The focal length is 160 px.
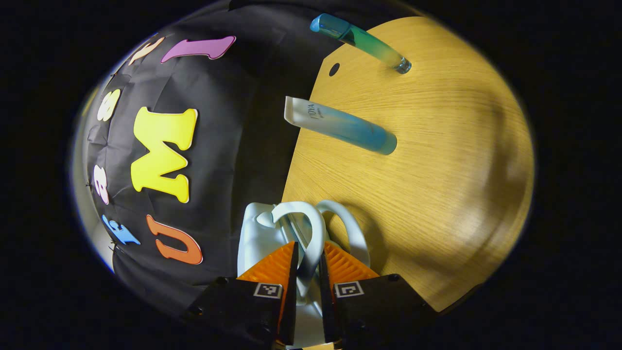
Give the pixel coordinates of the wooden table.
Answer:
[437,184]

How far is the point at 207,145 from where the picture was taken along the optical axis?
0.398 m

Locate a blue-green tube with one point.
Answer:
[362, 41]

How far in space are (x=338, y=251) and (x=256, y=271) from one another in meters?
0.069

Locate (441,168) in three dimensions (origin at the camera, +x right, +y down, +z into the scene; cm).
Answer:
(13.1, -1.1, 11.3)

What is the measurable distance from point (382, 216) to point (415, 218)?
0.153 ft

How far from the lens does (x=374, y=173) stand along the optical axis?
19.9 cm

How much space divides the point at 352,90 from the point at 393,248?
1.048 feet

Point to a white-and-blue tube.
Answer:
(340, 126)

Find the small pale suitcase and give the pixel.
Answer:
(260,233)

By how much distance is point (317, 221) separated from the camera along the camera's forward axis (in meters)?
0.129

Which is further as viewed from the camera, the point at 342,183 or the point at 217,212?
the point at 217,212

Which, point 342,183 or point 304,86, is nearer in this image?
point 342,183

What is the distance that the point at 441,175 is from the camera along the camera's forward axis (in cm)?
11.3

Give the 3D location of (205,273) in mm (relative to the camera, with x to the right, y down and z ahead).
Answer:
(-547, 569, 524)

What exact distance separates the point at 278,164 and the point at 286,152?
49mm

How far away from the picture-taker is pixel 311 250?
115 mm

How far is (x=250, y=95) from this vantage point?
39.7 cm

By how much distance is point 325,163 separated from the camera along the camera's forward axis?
31.9 centimetres

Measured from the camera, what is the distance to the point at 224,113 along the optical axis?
38.7 cm

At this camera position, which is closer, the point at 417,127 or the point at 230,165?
the point at 417,127
